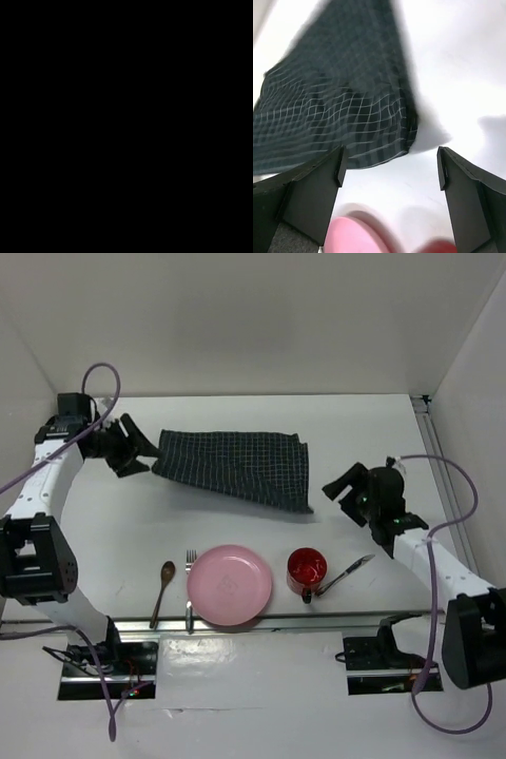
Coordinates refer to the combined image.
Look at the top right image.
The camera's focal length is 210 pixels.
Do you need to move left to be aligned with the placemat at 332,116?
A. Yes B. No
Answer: A.
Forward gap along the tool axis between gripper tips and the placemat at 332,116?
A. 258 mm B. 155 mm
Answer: B.
